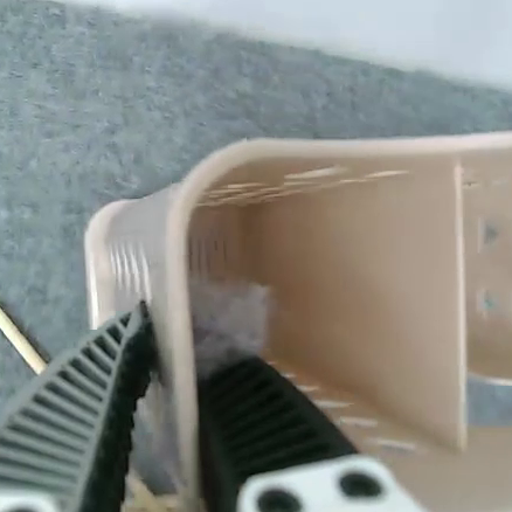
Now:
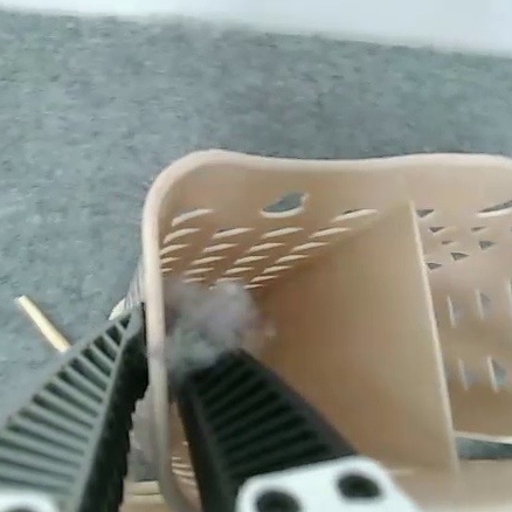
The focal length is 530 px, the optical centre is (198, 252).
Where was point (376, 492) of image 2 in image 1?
on the gripper
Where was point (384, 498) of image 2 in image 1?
on the gripper
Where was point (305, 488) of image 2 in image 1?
on the gripper
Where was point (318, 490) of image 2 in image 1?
on the gripper
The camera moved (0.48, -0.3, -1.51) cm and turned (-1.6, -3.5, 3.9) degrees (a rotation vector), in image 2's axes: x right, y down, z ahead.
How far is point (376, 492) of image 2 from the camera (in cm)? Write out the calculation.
Match in image 1: it moves with the camera, so can't triangulate
Depth: about 7.5 cm
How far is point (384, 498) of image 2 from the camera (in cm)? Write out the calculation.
Match in image 1: it moves with the camera, so can't triangulate
Depth: about 7.3 cm
